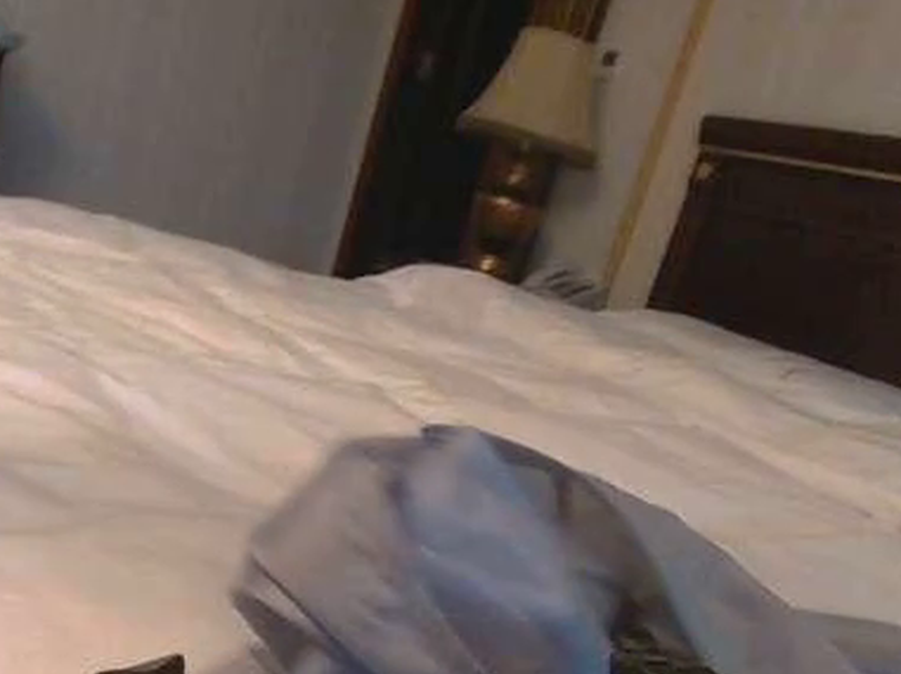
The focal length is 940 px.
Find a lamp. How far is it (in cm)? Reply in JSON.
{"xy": [530, 109], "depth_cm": 264.6}
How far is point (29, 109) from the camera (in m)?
3.287
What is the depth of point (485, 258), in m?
2.873
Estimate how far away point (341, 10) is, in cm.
371.2
